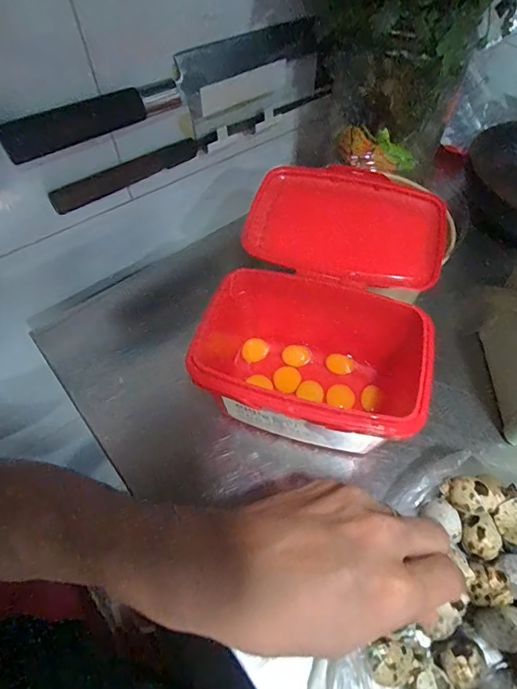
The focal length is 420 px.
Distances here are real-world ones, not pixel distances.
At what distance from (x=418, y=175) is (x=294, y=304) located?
0.670 feet

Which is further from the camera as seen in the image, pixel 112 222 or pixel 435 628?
pixel 112 222

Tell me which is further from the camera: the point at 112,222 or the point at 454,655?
the point at 112,222

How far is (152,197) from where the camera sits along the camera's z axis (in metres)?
0.426

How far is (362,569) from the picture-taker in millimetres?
197

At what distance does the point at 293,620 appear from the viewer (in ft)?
0.649

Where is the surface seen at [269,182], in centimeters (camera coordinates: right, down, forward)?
(1.0, -14.4, 36.5)

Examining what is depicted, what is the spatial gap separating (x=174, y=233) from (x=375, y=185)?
0.239 metres

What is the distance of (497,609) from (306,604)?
0.146 m

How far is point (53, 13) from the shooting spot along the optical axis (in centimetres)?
21.7

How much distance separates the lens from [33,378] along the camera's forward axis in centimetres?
49.1

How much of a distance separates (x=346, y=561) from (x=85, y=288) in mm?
377

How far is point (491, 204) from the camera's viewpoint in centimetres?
49.6

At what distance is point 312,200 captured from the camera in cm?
36.3

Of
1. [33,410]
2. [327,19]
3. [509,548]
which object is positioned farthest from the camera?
[33,410]

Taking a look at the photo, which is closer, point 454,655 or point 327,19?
point 454,655

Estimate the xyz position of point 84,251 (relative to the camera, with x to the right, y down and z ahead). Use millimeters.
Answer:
(-174, -94, 424)

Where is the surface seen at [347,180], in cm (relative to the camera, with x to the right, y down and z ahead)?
(8.0, -14.8, 36.6)

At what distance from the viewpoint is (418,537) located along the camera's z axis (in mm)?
220

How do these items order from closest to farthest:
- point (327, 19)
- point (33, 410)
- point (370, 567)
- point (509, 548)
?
point (370, 567)
point (509, 548)
point (327, 19)
point (33, 410)

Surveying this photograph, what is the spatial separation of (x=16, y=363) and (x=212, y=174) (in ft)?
0.949

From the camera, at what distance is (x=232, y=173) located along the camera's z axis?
1.546ft

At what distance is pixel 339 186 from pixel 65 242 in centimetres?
26.0
